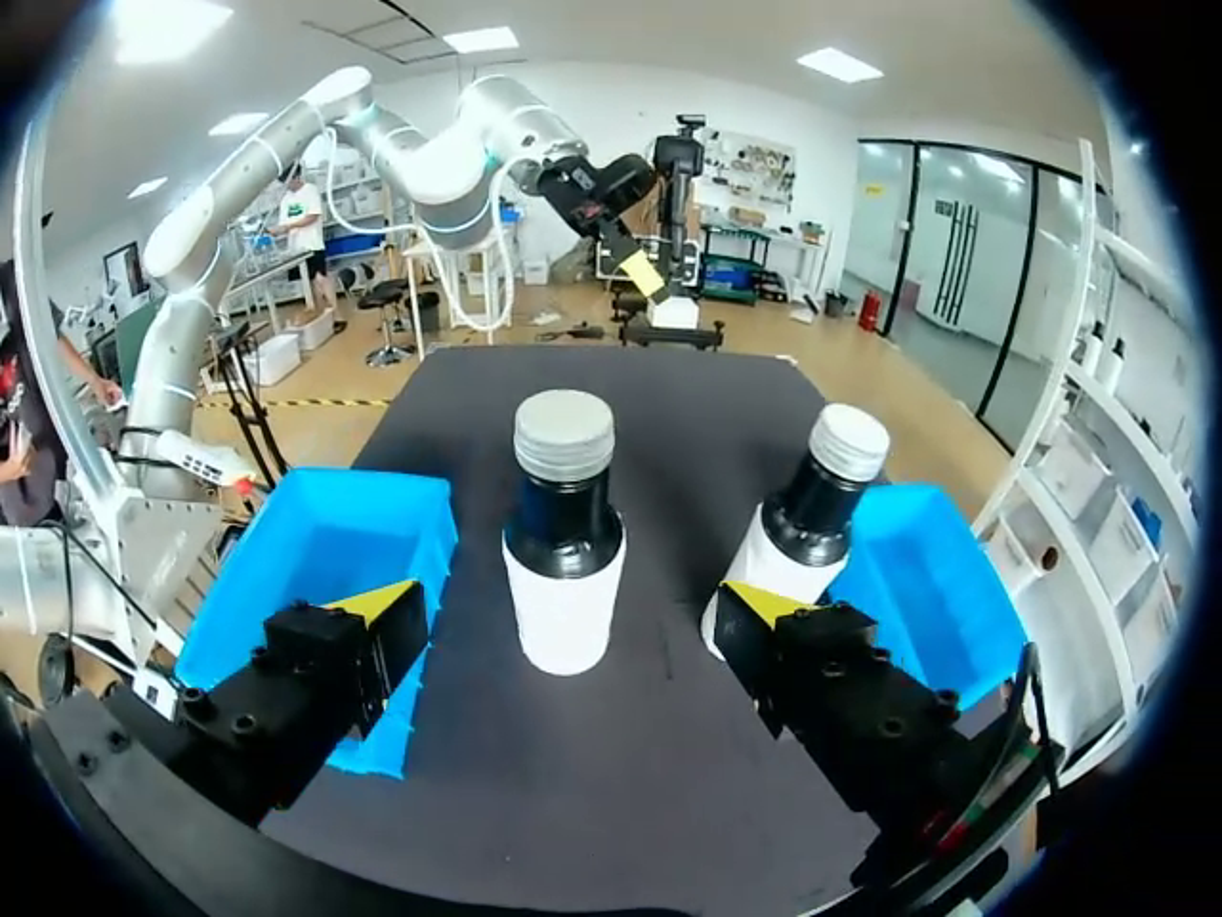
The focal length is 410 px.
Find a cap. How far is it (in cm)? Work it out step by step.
Pixel: (562, 425)
Edge pixels: (514, 436), (613, 436)
Apparent span = 613 - 514 = 99 px
True span ≈ 3.7 cm
Distance from the camera = focal length * true span / apparent span = 410 * 3.7 / 99 = 15.3 cm
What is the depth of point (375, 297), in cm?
217.0
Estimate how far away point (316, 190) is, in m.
2.129
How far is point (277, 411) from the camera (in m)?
1.876
